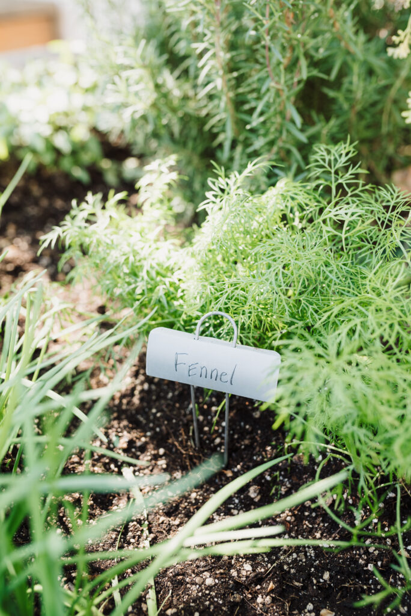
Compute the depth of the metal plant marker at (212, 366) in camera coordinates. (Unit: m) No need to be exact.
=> 0.38 meters from the camera.
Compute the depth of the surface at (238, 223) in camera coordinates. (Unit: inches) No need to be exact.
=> Depth: 16 inches.
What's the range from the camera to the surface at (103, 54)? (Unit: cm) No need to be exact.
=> 57 centimeters from the camera.
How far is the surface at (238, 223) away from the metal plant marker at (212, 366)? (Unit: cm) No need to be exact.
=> It comes to 10 centimeters.
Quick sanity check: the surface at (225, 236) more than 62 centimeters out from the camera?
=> no
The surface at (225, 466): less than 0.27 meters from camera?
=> no
